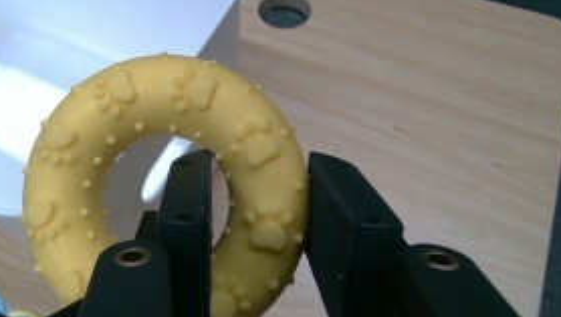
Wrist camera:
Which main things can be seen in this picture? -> Yellow ring, black gripper fingers, white box-like object, wood-grain surface
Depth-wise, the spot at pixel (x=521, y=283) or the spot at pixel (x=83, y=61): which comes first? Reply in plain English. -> Of the spot at pixel (x=521, y=283) and the spot at pixel (x=83, y=61), nearest the camera position is the spot at pixel (x=521, y=283).
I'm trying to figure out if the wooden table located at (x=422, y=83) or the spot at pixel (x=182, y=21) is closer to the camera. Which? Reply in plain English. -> In this photo, of the wooden table located at (x=422, y=83) and the spot at pixel (x=182, y=21), the one closer to the camera is the spot at pixel (x=182, y=21).
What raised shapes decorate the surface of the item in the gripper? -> Paw prints and small bumps
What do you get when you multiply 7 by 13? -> Multiplying 7 by 13 gives 91.
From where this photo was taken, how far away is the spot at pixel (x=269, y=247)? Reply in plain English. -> The distance from the camera to the spot at pixel (x=269, y=247) comes out to 9.2 cm.
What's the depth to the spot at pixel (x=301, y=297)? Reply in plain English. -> From the viewpoint of this photo, the spot at pixel (x=301, y=297) is 29.1 cm away.
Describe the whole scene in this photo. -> A black two-fingered gripper is holding a yellow ring, with one finger through its hole and the other against its outside. Below is a light wood-grain surface with a round hole in it. A white box-like object is at the upper left.
